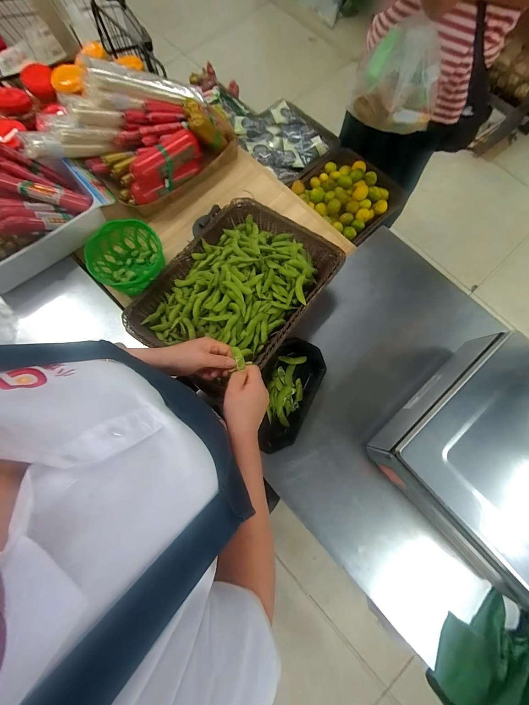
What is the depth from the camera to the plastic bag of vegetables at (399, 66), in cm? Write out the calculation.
Edge pixels: (420, 12), (388, 132)
Actual span parallel to the image plane ≈ 29.9 cm
Span in the image = sqrt((420 - 388)^2 + (132 - 12)^2) = 124 px
Focal length ≈ 290 px
Distance from the camera = focal length * actual span / span in the image = 290 * 29.9 / 124 = 69.9 cm
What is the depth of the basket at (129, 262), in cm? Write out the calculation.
Edge pixels: (152, 228), (98, 282)
Actual span parallel to the image plane ≈ 16.1 cm
Span in the image = sqrt((152 - 98)^2 + (282 - 228)^2) = 76 px
Distance from the camera = focal length * actual span / span in the image = 290 * 16.1 / 76 = 61.4 cm
